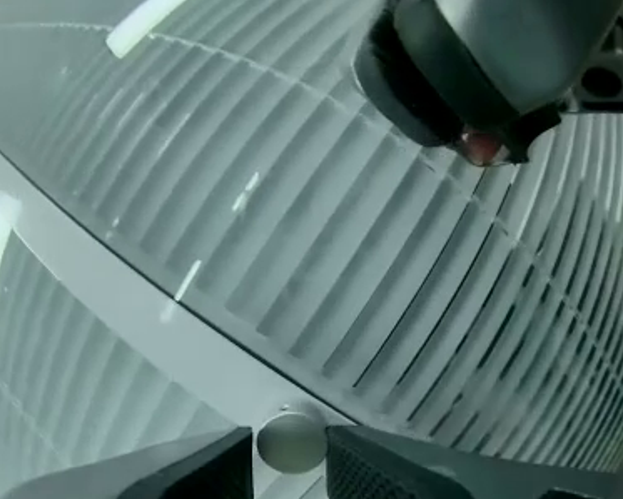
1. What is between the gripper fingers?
A small pale round knob is between the gripper fingers.
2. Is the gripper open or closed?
It is partly open, with a gap between its two fingers.
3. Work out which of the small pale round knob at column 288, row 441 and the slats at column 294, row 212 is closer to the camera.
The small pale round knob
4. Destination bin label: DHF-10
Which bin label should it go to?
It should go to the bin labeled DHF-10.
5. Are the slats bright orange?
No, they're pale grey-white.
